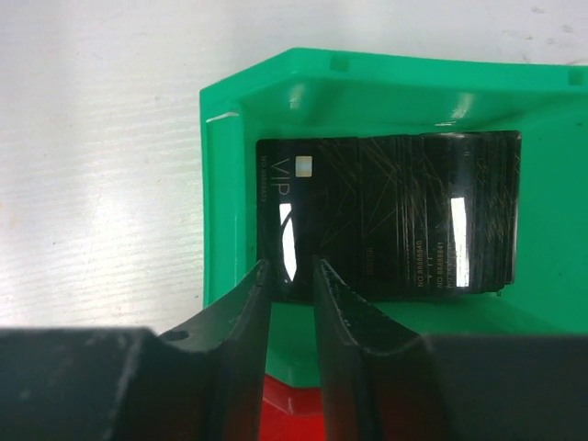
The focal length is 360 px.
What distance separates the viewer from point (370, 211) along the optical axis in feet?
0.612

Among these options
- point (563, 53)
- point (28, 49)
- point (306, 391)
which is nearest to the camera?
point (306, 391)

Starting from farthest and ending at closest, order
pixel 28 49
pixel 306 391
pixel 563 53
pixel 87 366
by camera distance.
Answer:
pixel 563 53
pixel 28 49
pixel 306 391
pixel 87 366

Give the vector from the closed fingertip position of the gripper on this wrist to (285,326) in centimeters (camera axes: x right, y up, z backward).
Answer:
(-0.3, -3.0, -2.0)

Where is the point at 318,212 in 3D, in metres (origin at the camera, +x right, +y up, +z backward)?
(0.012, 0.006, -0.184)

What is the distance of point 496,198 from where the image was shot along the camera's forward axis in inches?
7.48

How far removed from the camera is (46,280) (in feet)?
0.640

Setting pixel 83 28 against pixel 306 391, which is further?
pixel 83 28

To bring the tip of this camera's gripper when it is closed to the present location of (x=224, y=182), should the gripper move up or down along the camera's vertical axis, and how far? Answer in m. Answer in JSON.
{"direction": "up", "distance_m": 0.036}

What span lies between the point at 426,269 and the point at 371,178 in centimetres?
5.6

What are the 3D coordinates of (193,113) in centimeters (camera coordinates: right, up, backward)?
(-5.6, 6.1, -19.6)

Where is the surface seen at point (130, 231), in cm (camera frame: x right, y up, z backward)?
(-9.1, -0.3, -19.8)

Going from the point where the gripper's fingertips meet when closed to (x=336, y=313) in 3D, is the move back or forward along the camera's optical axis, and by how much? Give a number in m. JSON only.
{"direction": "back", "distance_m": 0.061}

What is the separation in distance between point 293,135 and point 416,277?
98 millimetres

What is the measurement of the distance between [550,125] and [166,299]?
0.216 metres

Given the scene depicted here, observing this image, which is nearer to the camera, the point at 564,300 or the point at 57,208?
the point at 564,300

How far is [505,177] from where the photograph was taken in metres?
0.189

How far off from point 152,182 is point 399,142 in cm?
13.4

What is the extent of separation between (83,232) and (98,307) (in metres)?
0.042

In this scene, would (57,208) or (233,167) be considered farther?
(57,208)

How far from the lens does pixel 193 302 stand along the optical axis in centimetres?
20.4

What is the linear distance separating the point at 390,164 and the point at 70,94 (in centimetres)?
17.4

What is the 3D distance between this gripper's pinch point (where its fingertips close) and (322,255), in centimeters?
3.9

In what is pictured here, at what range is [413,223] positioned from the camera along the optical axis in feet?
0.617

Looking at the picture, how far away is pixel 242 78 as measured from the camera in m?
0.137

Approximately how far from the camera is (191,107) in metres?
0.196

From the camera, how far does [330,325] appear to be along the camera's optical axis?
87 mm
